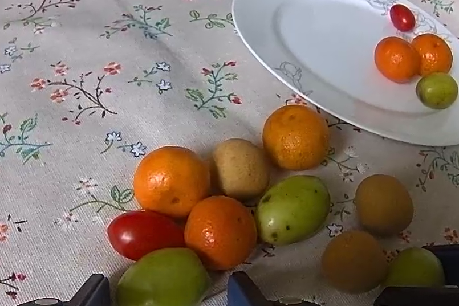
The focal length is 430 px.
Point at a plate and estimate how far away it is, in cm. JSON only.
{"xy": [314, 28], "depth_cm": 28.8}
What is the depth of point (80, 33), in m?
0.27
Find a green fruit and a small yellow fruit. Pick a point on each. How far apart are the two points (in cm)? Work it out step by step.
Green fruit: at (292, 210), depth: about 17.2 cm
Small yellow fruit: at (238, 164), depth: about 18.7 cm
Offset across the image: about 2.8 cm
Depth offset = 18.7 - 17.2 = 1.5 cm
Straight-line distance = sqrt(offset across the image^2 + depth offset^2) = sqrt(2.8^2 + 1.5^2) = 3.2 cm
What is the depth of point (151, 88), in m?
0.24
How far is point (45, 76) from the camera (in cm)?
25.0
